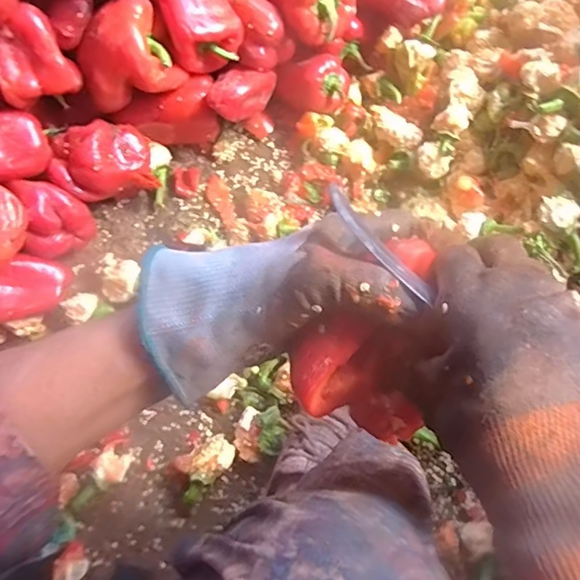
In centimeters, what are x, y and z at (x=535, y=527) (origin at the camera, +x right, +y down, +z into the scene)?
(9.1, 8.7, 18.7)

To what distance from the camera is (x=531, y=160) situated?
487 mm

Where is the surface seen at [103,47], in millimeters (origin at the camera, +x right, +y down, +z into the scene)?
(-166, -222, 486)

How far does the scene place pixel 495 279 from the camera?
21.4 cm

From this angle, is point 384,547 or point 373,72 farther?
point 373,72

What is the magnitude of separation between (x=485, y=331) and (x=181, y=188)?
0.471 meters

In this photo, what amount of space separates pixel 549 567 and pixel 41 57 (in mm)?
520

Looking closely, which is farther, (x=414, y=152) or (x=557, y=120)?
(x=414, y=152)

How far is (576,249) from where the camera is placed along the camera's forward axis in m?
0.470

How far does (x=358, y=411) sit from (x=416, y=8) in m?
0.446

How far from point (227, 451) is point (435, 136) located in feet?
1.246

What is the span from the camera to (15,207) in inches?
19.20

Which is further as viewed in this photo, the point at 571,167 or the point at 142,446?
the point at 142,446

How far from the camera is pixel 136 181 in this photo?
21.95 inches

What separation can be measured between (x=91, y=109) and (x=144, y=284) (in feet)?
1.241

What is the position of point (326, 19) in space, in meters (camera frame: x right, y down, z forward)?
(0.039, -0.280, 0.520)

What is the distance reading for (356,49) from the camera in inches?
22.84

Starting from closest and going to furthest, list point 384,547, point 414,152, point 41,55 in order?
point 384,547 < point 41,55 < point 414,152

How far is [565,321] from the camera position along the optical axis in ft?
0.664

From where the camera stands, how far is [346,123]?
0.588 metres

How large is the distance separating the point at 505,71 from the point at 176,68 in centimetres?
32.9

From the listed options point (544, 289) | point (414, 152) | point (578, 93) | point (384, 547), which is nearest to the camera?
point (384, 547)

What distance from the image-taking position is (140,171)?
21.95 inches
